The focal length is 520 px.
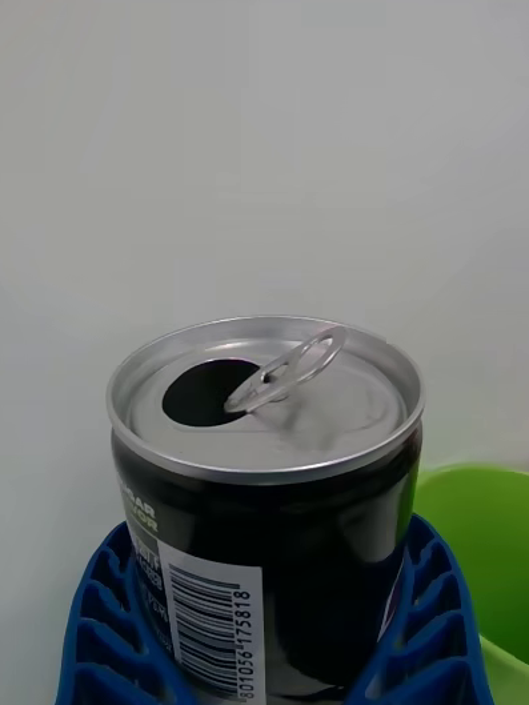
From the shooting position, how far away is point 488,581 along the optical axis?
1.167ft

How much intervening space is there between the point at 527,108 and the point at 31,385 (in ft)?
0.839

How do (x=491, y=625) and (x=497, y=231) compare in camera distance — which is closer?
(x=497, y=231)

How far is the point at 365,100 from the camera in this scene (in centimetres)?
21.1

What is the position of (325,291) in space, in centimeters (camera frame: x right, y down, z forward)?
(2.8, -2.8, 24.1)

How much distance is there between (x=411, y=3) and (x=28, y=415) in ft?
0.730

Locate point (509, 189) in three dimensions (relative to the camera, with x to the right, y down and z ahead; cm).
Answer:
(12.5, -8.3, 26.1)

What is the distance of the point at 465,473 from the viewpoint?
1.099 feet

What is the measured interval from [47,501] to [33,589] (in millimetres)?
50

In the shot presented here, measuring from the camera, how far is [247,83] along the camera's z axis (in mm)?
190

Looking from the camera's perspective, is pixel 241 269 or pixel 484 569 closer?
pixel 241 269

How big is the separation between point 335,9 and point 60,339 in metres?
0.162

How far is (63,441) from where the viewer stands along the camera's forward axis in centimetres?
21.8

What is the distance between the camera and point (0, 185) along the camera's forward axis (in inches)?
6.78

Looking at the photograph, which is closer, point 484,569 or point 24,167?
point 24,167

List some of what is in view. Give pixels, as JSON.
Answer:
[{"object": "aluminum can", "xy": [264, 504]}]

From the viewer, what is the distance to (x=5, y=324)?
19.0 centimetres

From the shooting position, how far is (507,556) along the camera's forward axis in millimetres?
348
